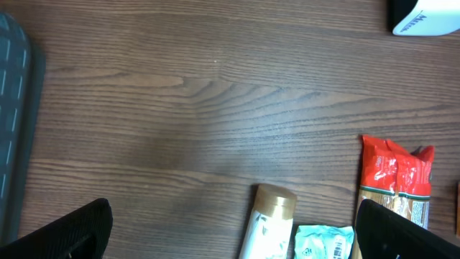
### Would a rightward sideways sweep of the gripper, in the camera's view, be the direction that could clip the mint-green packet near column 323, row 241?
yes

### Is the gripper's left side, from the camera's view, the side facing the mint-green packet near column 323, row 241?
no

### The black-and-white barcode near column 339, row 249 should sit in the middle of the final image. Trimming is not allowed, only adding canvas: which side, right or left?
right

